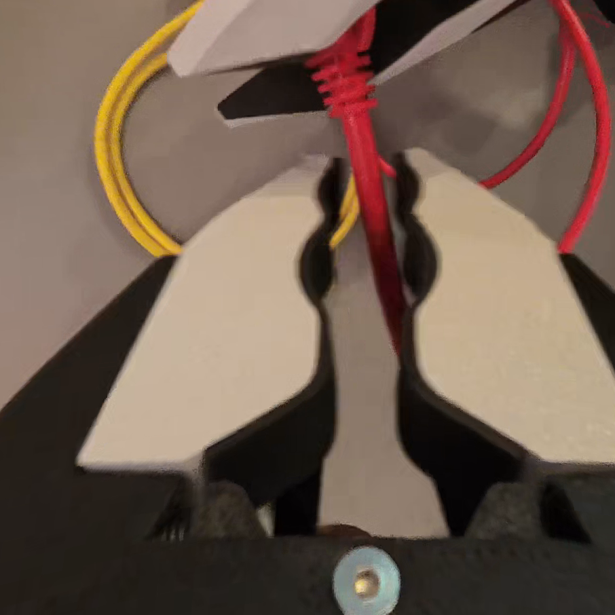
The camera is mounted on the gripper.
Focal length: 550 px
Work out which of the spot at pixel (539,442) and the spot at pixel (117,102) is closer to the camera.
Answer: The spot at pixel (539,442)
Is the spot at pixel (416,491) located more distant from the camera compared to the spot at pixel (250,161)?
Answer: Yes
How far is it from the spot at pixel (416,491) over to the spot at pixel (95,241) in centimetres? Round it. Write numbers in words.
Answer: Twenty-five centimetres
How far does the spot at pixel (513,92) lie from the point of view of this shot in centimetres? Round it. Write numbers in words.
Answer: Thirty-four centimetres
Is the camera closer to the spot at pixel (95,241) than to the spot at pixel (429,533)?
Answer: Yes
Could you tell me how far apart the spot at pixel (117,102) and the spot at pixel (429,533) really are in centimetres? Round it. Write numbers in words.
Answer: Thirty-three centimetres
